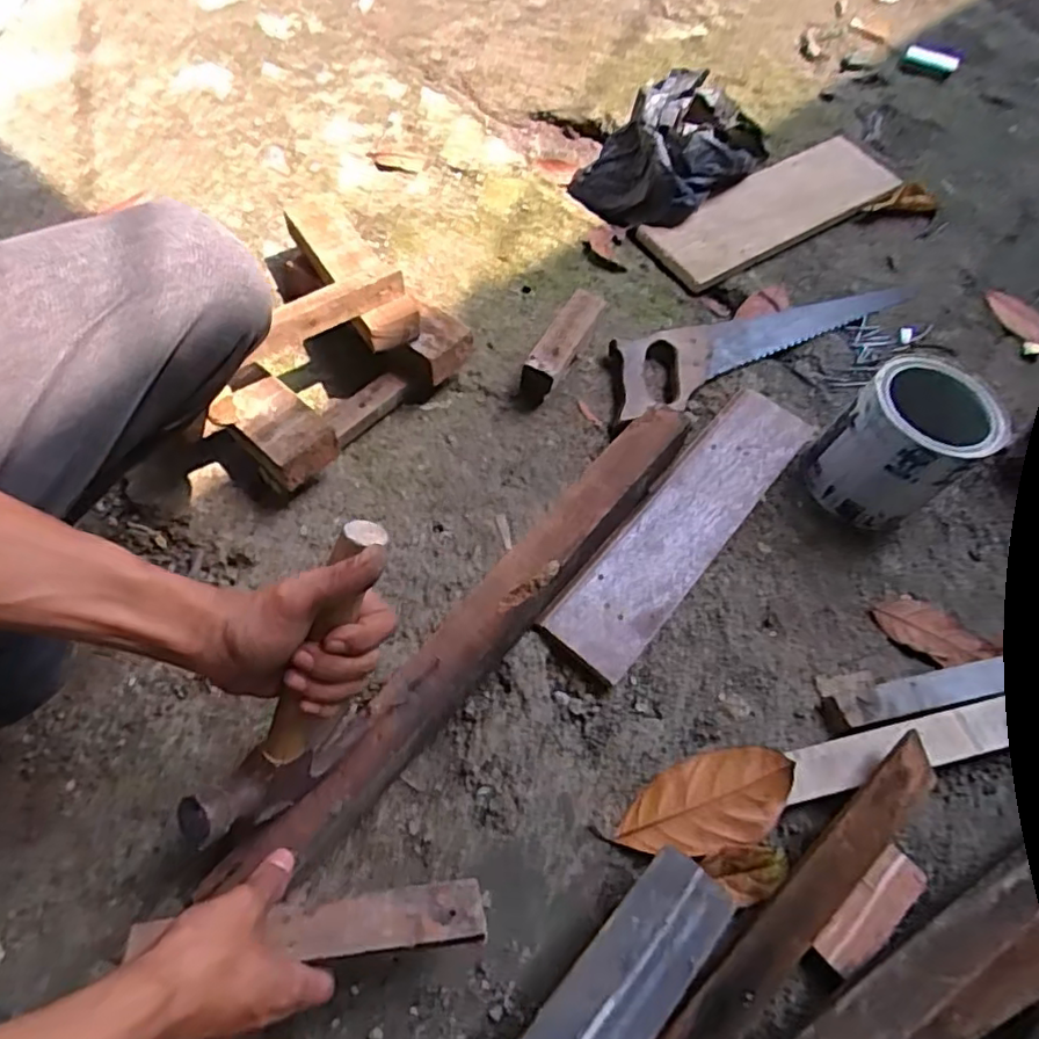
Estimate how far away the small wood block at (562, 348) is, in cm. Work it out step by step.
Opposite edges: (595, 294), (521, 398)
Real size ≈ 13.2 cm
Size in the image = √((595 − 521)² + (398 − 294)²) = 128 px
Focal length ≈ 700 px
Distance from the camera = focal length × real size / size in the image = 700 × 13.2 / 128 = 72.2 cm
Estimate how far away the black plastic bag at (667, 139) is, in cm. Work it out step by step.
Opposite edges: (601, 219), (730, 98)
Real size ≈ 22.4 cm
Size in the image = √((730 − 601)² + (219 − 98)²) = 177 px
Distance from the camera = focal length × real size / size in the image = 700 × 22.4 / 177 = 88.6 cm
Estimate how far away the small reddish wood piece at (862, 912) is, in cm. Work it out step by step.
Opposite edges: (913, 861), (829, 968)
Real size ≈ 9.5 cm
Size in the image = √((913 − 829)² + (968 − 861)²) = 136 px
Distance from the camera = focal length × real size / size in the image = 700 × 9.5 / 136 = 48.9 cm
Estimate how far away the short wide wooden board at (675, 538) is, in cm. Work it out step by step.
Opposite edges: (777, 404), (574, 658)
Real size ≈ 30.9 cm
Size in the image = √((777 − 574)² + (658 − 404)²) = 325 px
Distance from the camera = focal length × real size / size in the image = 700 × 30.9 / 325 = 66.6 cm
